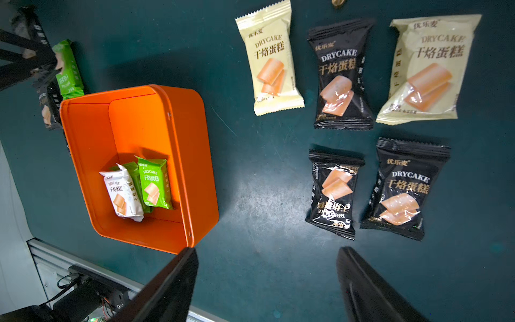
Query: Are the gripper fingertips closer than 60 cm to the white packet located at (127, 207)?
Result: Yep
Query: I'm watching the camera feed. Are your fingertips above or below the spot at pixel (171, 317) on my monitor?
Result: Above
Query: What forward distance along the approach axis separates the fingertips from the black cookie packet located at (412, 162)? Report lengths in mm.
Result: 78
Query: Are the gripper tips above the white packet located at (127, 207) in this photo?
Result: Nope
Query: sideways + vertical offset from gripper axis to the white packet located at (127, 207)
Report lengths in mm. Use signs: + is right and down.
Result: -208, 97
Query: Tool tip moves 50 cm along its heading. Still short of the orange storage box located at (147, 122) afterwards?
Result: Nope
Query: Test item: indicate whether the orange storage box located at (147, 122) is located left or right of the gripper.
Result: left
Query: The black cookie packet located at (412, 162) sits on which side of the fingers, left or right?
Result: right
